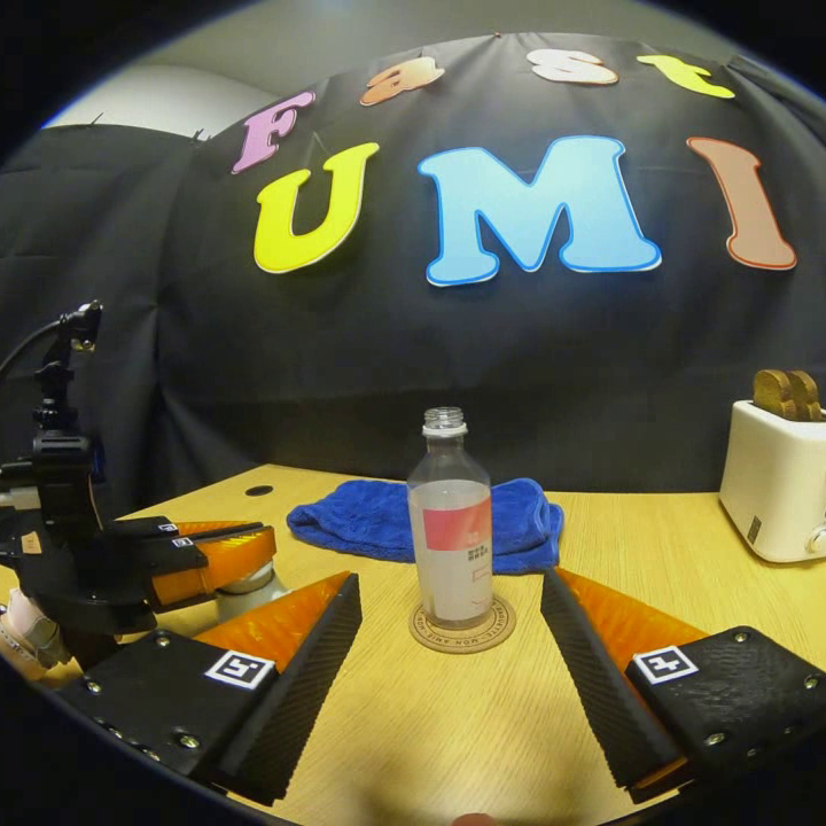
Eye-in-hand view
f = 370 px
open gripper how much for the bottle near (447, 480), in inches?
roughly 2 in

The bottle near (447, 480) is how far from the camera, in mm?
Roughly 245 mm.

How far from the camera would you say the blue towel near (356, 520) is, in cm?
Somewhere near 46 cm.

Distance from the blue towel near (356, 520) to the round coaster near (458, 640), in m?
Around 0.25 m.

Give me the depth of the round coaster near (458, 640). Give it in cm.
It's about 25 cm away.

